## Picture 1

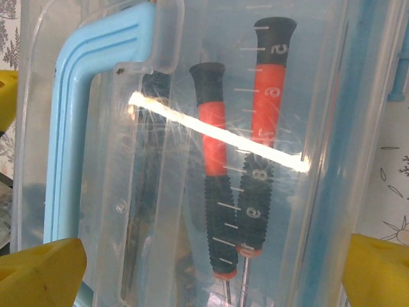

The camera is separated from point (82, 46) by 10.9 centimeters.
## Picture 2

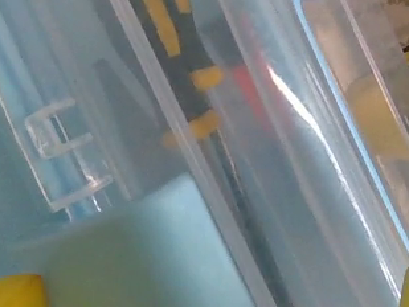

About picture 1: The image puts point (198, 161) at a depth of 11.7 centimeters.
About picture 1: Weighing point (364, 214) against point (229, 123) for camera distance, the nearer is point (229, 123).
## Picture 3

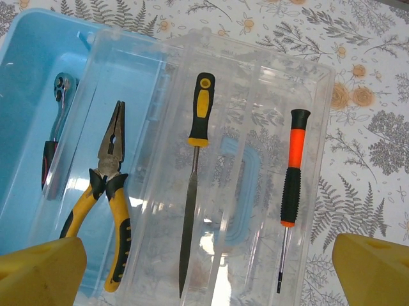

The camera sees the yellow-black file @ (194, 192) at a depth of 19.3 centimeters.
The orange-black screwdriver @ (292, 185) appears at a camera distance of 19.6 centimeters.
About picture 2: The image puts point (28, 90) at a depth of 11.5 centimeters.
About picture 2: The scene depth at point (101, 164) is 11.3 centimeters.
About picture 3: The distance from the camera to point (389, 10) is 37.5 centimeters.
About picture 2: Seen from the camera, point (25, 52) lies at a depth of 11.5 centimeters.
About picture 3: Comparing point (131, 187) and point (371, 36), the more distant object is point (371, 36).
